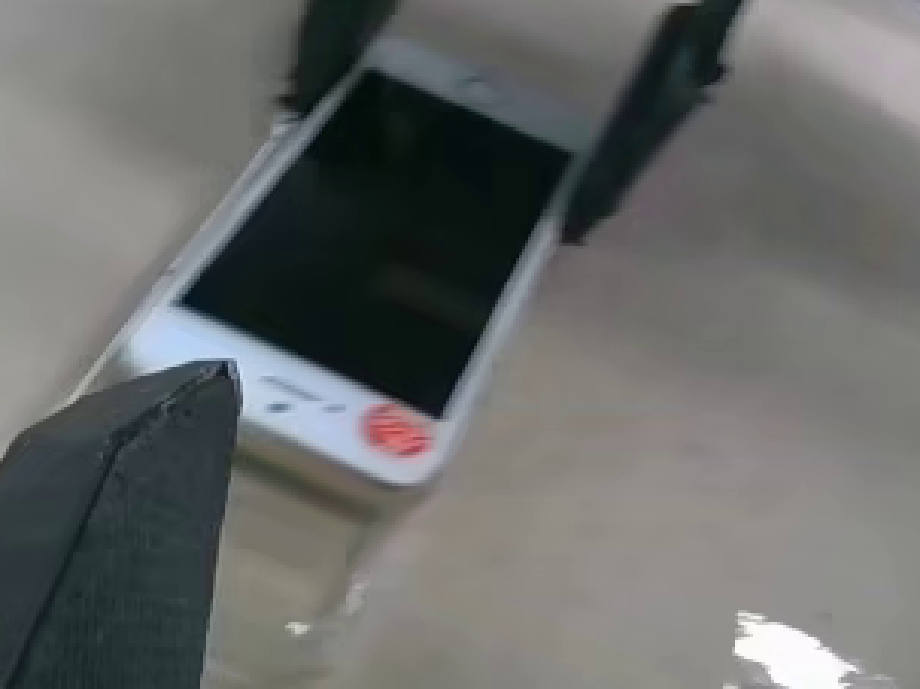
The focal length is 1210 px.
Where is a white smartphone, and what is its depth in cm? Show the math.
Position in the image: (374, 256)
Edges: (235, 191), (511, 331)
Size in the image = √((511 - 235)² + (331 - 191)²) = 309 px
Real size ≈ 5.8 cm
Distance from the camera = focal length · real size / size in the image = 1210 · 5.8 / 309 = 22.7 cm
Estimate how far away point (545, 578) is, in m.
0.193
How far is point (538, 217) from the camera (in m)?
0.243
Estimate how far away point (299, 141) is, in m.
0.237
